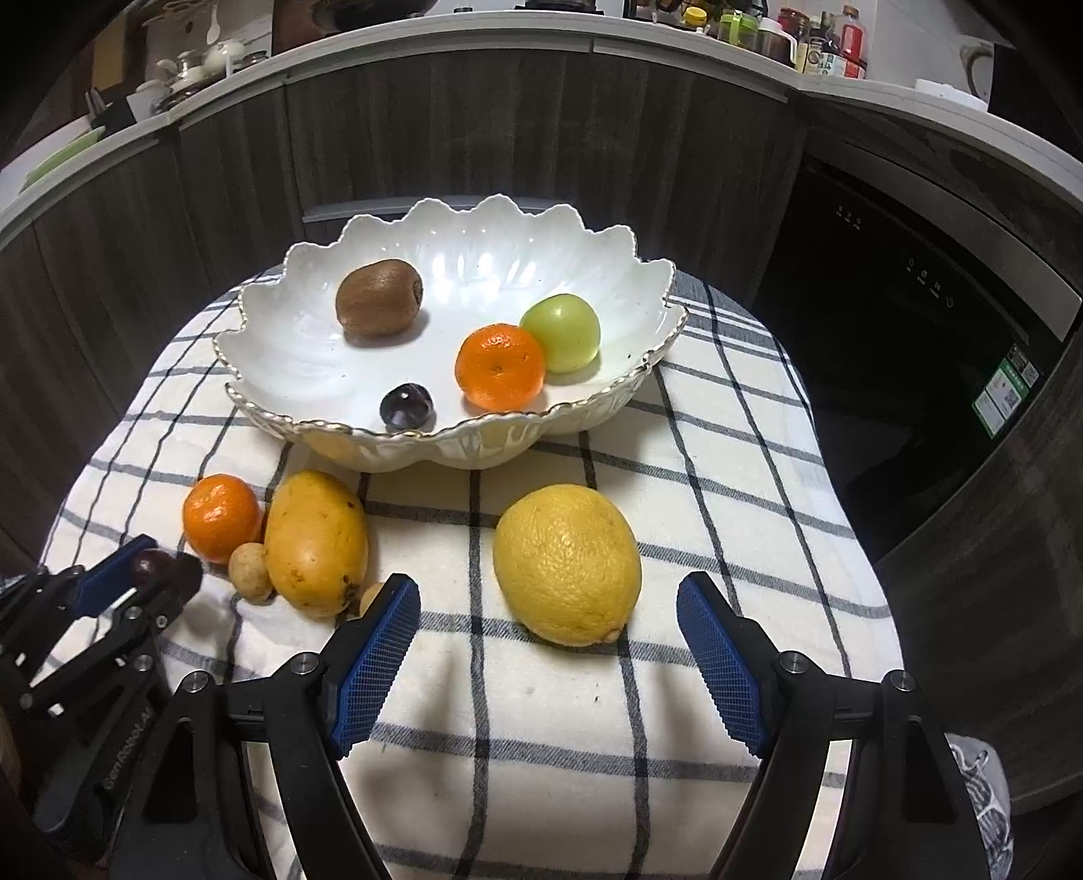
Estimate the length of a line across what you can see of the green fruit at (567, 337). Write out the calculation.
Physical size: about 4.6 cm
Endpoints: (546, 298), (585, 368)
Apparent size = sqrt((585 - 546)^2 + (368 - 298)^2) = 80 px
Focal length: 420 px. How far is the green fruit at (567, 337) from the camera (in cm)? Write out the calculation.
Depth = focal length * physical size / apparent size = 420 * 4.6 / 80 = 24.1 cm
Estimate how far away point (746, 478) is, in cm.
22.3
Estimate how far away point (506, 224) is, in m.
0.309
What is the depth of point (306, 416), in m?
0.208
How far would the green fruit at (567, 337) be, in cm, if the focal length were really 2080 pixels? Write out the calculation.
Depth = focal length * physical size / apparent size = 2080 * 4.6 / 80 = 119.6 cm
